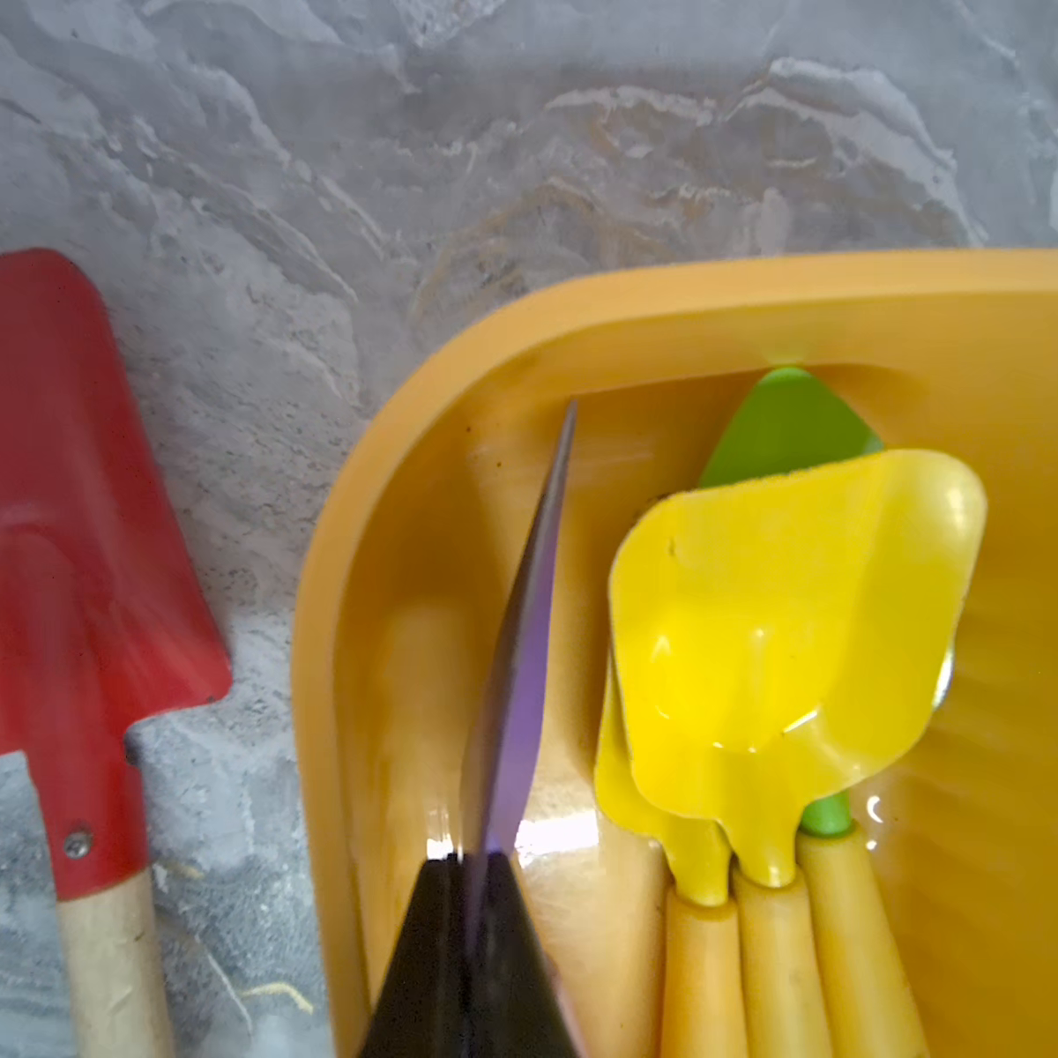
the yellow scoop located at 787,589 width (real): 3.0 inches
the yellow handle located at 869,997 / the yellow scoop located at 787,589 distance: 3.9 inches
